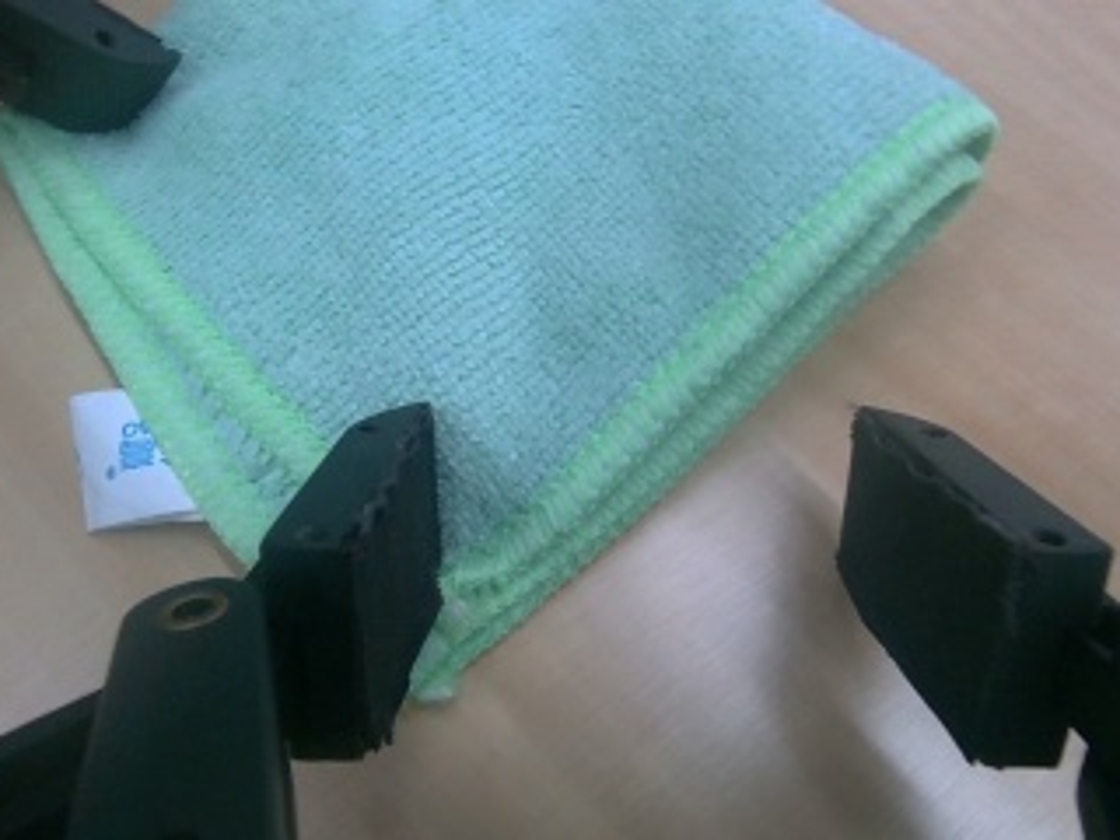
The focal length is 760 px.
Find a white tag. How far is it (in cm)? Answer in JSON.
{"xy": [131, 484], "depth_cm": 11.4}
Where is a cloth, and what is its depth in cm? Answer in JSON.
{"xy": [533, 211], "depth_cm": 11.7}
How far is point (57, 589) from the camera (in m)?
0.11
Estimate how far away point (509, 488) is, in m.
0.09
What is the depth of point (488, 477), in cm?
9.3
